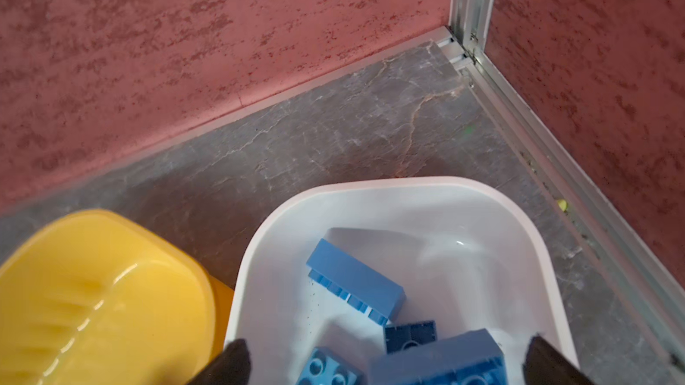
Prompt: Which way should the camera pan to push the yellow container at pixel (86, 290) further from the centre of the view, left or right?
Response: Right

Prompt: Would the yellow container at pixel (86, 290) sit on the left once the photo is rotated through 180 degrees?
Response: No

